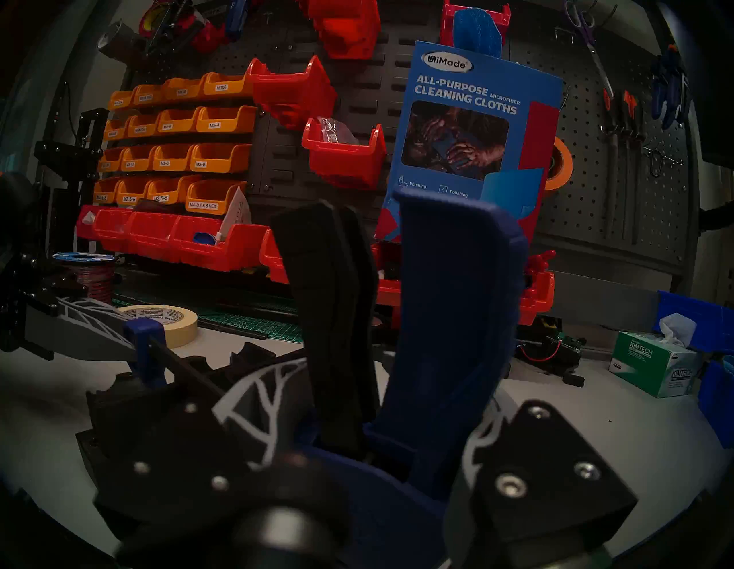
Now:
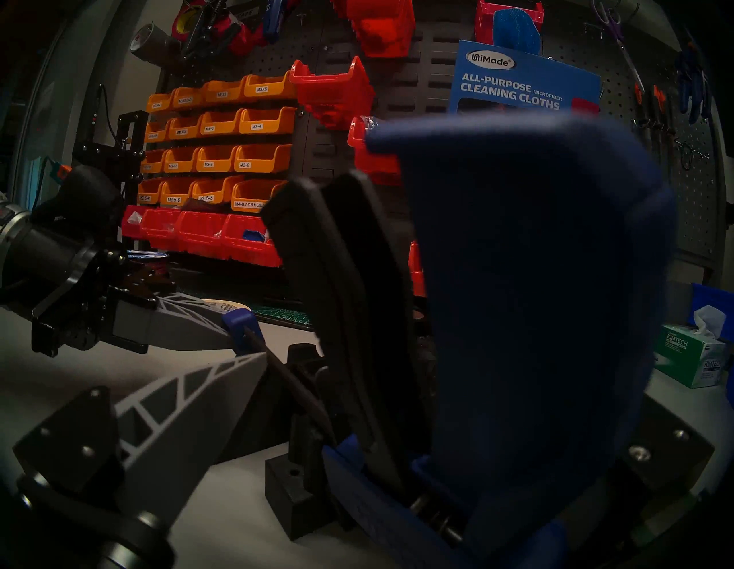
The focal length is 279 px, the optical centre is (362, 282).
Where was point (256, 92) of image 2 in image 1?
[215, 90]
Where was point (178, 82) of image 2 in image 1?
[142, 79]
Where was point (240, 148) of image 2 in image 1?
[197, 147]
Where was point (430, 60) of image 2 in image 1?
[395, 63]
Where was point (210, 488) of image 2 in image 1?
hidden
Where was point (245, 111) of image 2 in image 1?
[203, 110]
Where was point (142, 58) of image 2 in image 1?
[109, 55]
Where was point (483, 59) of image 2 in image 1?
[440, 61]
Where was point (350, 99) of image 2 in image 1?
[308, 99]
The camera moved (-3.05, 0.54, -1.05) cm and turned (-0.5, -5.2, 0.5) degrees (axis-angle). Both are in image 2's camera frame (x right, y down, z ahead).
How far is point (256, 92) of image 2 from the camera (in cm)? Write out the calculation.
In image 1: (215, 90)
Lens distortion: too large to triangulate
Estimated depth ~ 50.0 cm
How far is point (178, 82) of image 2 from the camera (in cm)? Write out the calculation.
In image 1: (142, 79)
Lens distortion: too large to triangulate
Estimated depth ~ 63.5 cm
